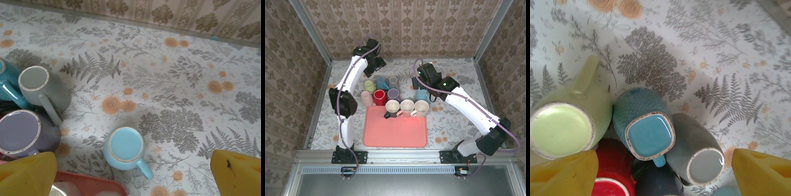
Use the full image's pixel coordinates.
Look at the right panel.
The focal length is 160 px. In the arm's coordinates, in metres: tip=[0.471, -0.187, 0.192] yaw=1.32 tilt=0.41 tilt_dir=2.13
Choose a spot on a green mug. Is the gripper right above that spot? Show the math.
Green mug: at (563, 127)
Going straight down, the gripper lands at: (644, 122)
Gap right in the picture: about -0.074 m
Gap up in the picture: about 0.002 m
Picture right, in the arm's axes = (cos(yaw), sin(yaw)) = (cos(1.32), sin(1.32)) = (0.248, 0.969)
Picture up, in the arm's axes = (-sin(yaw), cos(yaw)) = (-0.969, 0.248)
Move = gap right * picture right + gap up * picture up = -0.074 * (0.248, 0.969) + 0.002 * (-0.969, 0.248) = (-0.020, -0.071) m
New position = tip + move = (0.471, -0.187) + (-0.020, -0.071) = (0.451, -0.258) m
Distance to move = sqrt((-0.020)^2 + (-0.071)^2) = 0.074 m
Lined up (within 0.02 m)? 0.074 >= 0.02, so no
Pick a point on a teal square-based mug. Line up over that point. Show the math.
Teal square-based mug: at (650, 135)
Going straight down, the gripper lands at: (644, 122)
Gap right in the picture: about 0.006 m
Gap up in the picture: about -0.015 m
Picture right, in the arm's axes = (cos(yaw), sin(yaw)) = (cos(1.32), sin(1.32)) = (0.248, 0.969)
Picture up, in the arm's axes = (-sin(yaw), cos(yaw)) = (-0.969, 0.248)
Move = gap right * picture right + gap up * picture up = 0.006 * (0.248, 0.969) + (-0.015) * (-0.969, 0.248) = (0.016, 0.002) m
New position = tip + move = (0.471, -0.187) + (0.016, 0.002) = (0.487, -0.185) m
Distance to move = sqrt(0.016^2 + 0.002^2) = 0.016 m
Lined up to begin with (within 0.02 m)? 0.016 < 0.02, so yes
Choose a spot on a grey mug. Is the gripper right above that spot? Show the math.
Grey mug: at (703, 161)
Going straight down, the gripper lands at: (644, 122)
Gap right in the picture: about 0.069 m
Gap up in the picture: about -0.057 m
Picture right, in the arm's axes = (cos(yaw), sin(yaw)) = (cos(1.32), sin(1.32)) = (0.248, 0.969)
Picture up, in the arm's axes = (-sin(yaw), cos(yaw)) = (-0.969, 0.248)
Move = gap right * picture right + gap up * picture up = 0.069 * (0.248, 0.969) + (-0.057) * (-0.969, 0.248) = (0.072, 0.053) m
New position = tip + move = (0.471, -0.187) + (0.072, 0.053) = (0.543, -0.134) m
Distance to move = sqrt(0.072^2 + 0.053^2) = 0.089 m
Lined up (within 0.02 m)? 0.089 >= 0.02, so no
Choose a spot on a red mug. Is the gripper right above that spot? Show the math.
Red mug: at (609, 179)
Going straight down, the gripper lands at: (644, 122)
Gap right in the picture: about -0.039 m
Gap up in the picture: about -0.071 m
Picture right, in the arm's axes = (cos(yaw), sin(yaw)) = (cos(1.32), sin(1.32)) = (0.248, 0.969)
Picture up, in the arm's axes = (-sin(yaw), cos(yaw)) = (-0.969, 0.248)
Move = gap right * picture right + gap up * picture up = -0.039 * (0.248, 0.969) + (-0.071) * (-0.969, 0.248) = (0.059, -0.055) m
New position = tip + move = (0.471, -0.187) + (0.059, -0.055) = (0.530, -0.242) m
Distance to move = sqrt(0.059^2 + (-0.055)^2) = 0.081 m
Lined up (within 0.02 m)? 0.081 >= 0.02, so no
